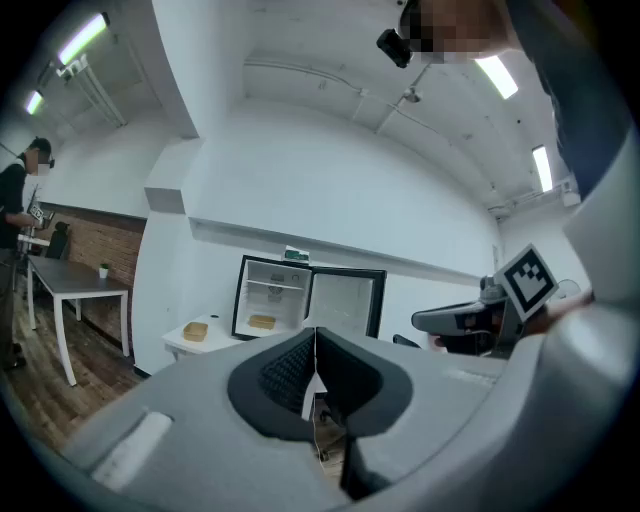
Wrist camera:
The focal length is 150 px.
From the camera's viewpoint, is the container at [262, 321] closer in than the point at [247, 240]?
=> yes
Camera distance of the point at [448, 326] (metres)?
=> 0.146 metres
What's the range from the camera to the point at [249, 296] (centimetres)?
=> 96.0 centimetres
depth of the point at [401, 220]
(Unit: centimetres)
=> 144.3 centimetres
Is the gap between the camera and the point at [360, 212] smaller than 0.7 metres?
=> no
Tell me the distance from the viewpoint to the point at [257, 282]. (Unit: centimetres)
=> 84.3 centimetres
